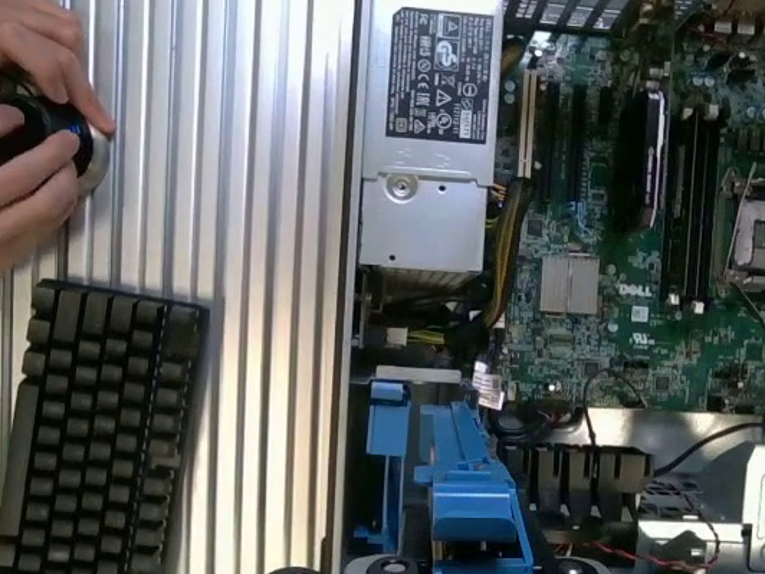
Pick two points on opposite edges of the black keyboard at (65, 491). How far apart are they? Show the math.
Physical size: about 12.1 cm
Endpoints: (4, 482), (170, 509)
Size in the image = sqrt((170 - 4)^2 + (509 - 482)^2) = 168 px
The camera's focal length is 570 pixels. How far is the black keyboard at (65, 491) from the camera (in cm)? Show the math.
Distance = focal length * physical size / size in the image = 570 * 12.1 / 168 = 41.1 cm
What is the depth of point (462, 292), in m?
0.358
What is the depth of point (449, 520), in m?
0.121
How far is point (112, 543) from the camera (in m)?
0.417
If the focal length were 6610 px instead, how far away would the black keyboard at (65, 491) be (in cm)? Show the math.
Distance = focal length * physical size / size in the image = 6610 * 12.1 / 168 = 476.1 cm
